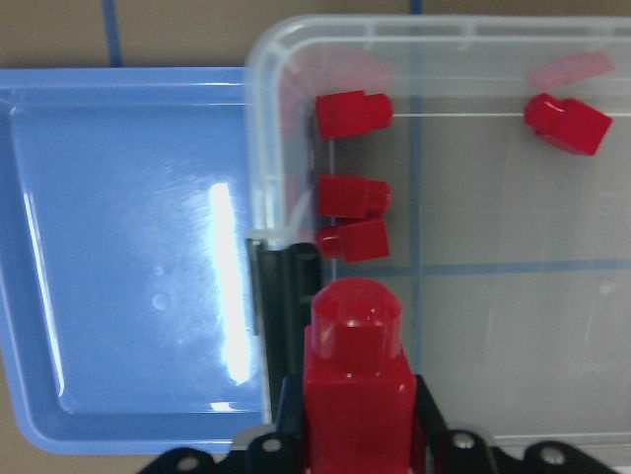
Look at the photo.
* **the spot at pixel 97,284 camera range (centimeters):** 39.1
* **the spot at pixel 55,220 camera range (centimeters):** 37.5
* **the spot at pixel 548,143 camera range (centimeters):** 37.2
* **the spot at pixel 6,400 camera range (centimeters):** 41.4
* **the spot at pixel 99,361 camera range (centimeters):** 41.0
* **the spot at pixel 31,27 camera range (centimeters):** 33.6
